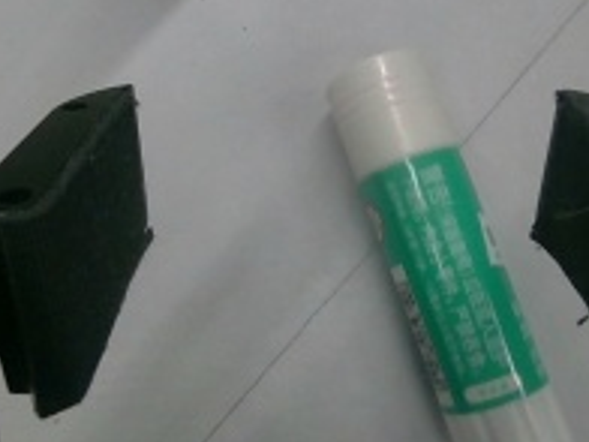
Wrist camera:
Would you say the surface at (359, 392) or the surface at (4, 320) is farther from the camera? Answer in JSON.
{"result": "surface at (359, 392)"}
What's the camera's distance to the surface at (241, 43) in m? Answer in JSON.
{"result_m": 0.175}
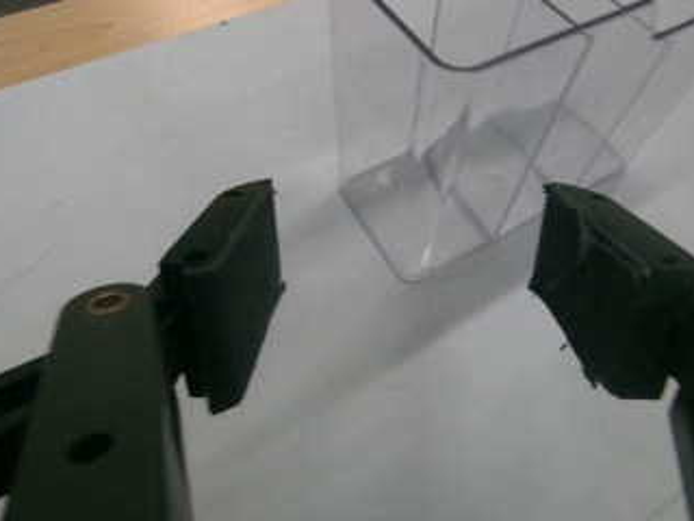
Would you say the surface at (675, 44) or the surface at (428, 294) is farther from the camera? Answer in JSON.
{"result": "surface at (428, 294)"}
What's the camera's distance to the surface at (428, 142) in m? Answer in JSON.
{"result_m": 0.124}
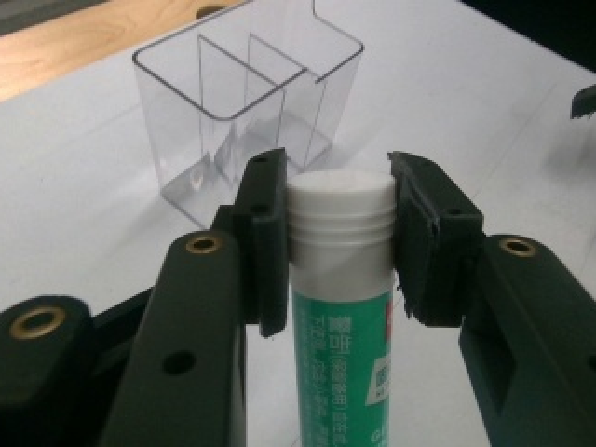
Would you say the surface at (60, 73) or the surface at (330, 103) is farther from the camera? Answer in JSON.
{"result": "surface at (60, 73)"}
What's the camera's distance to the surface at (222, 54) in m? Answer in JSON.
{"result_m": 0.233}
